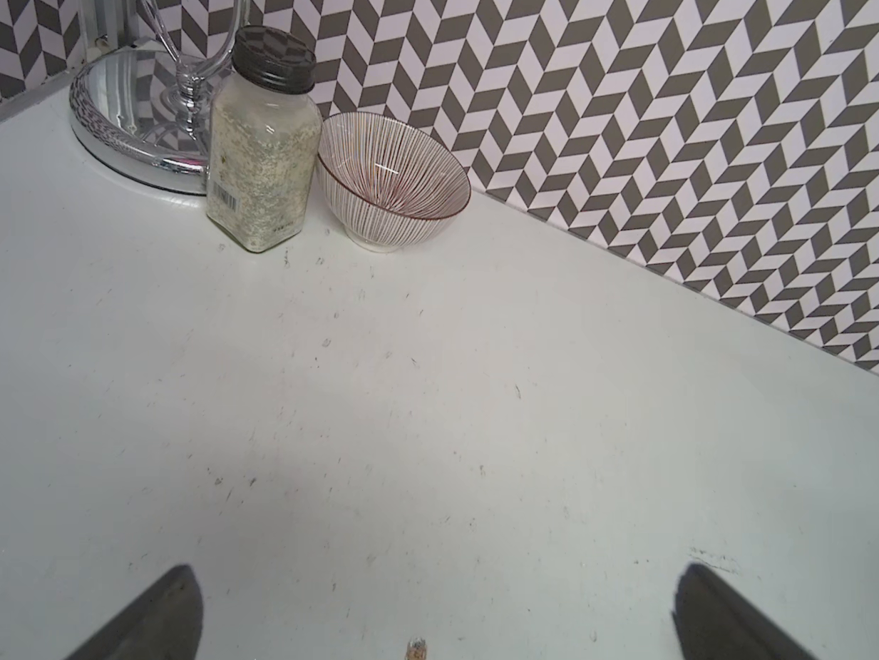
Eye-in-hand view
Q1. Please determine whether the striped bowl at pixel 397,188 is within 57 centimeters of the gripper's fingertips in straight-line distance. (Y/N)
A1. Y

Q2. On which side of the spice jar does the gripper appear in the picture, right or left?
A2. Right

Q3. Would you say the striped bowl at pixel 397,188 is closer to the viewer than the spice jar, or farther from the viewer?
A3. Farther

